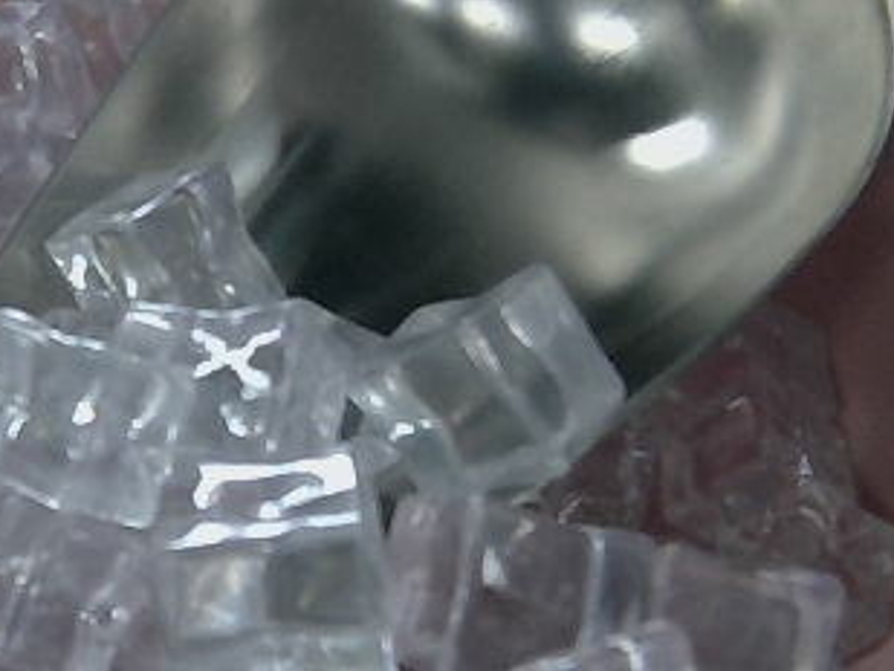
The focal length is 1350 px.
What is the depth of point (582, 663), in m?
0.15
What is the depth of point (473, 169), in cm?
20.2
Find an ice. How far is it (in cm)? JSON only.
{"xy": [493, 389], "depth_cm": 17.1}
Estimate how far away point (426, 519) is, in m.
0.16
